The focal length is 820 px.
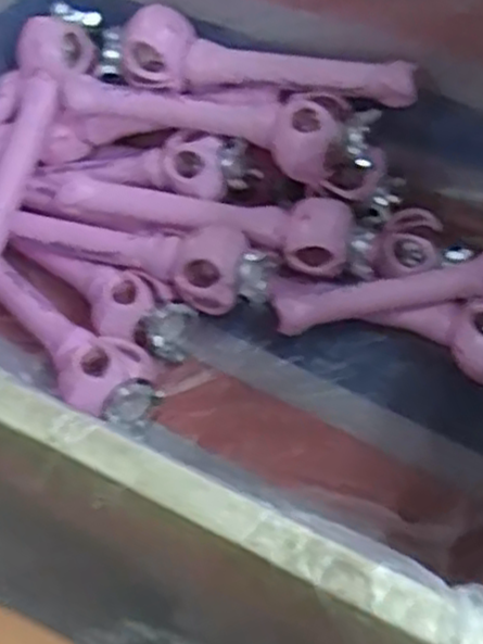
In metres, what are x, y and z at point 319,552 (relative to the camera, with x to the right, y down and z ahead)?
(0.037, 0.109, 0.390)

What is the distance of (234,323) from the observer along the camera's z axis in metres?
0.949

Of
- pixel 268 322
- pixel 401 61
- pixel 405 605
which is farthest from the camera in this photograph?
pixel 268 322

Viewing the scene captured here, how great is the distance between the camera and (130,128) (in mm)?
978

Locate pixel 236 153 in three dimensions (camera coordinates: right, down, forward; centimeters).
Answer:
(-0.6, -19.2, 92.9)

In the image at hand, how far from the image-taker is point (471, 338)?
87.9cm

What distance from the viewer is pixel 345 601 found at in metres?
0.375

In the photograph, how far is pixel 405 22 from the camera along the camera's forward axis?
79.7 centimetres

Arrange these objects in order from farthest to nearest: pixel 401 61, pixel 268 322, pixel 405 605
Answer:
1. pixel 268 322
2. pixel 401 61
3. pixel 405 605

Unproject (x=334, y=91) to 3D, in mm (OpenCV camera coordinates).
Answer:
(101, -249, 878)

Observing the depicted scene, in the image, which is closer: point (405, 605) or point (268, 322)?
point (405, 605)

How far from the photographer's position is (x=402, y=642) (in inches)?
14.44

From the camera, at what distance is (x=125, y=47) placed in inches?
35.48

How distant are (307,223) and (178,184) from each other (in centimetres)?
16.5

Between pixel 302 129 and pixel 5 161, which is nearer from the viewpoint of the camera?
pixel 302 129

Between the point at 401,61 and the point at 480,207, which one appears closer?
the point at 401,61

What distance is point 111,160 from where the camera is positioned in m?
1.003

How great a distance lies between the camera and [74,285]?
0.963 m

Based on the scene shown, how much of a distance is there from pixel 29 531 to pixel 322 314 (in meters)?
0.471

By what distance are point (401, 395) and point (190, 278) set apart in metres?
0.265

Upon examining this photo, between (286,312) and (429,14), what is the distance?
34.0 centimetres

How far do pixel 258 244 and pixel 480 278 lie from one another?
245 millimetres

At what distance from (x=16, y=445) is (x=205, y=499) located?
0.110 m
